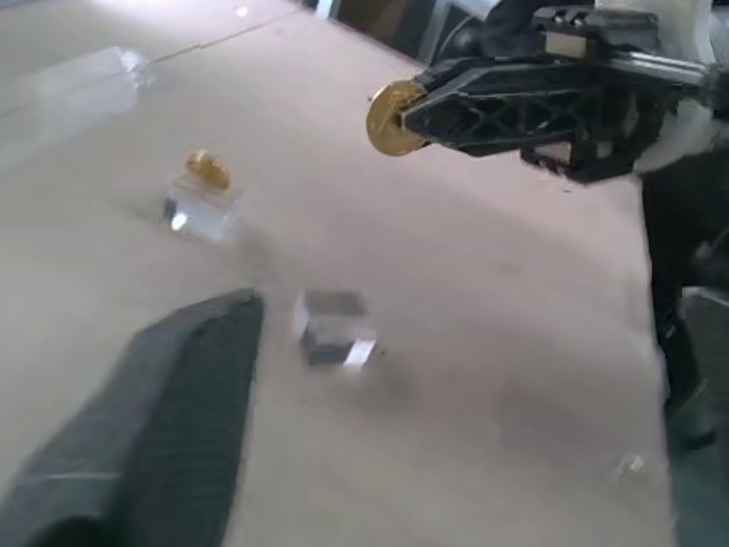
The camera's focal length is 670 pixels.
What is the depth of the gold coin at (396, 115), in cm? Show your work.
Actual span: about 2.4 cm
Endpoints: (396, 82), (396, 156)
Span in pixels = 156 - 82 = 74 px
Distance = focal length * actual span / span in pixels = 670 * 2.4 / 74 = 21.7 cm
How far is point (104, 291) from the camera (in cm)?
26.3
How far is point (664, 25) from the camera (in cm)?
22.9
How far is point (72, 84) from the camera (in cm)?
37.7
